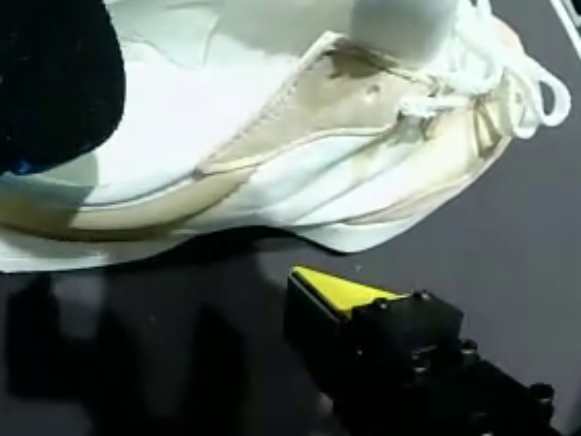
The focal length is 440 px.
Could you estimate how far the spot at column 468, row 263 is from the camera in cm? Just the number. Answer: 23.2
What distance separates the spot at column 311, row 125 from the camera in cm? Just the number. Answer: 10.7
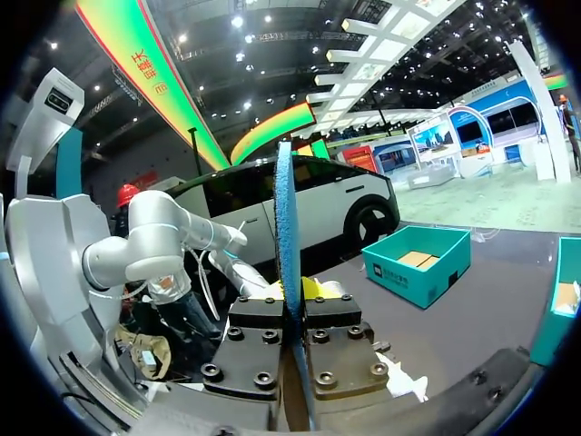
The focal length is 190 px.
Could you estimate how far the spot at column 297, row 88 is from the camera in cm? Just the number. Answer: 612.0
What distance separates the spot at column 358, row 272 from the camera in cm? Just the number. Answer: 87.4
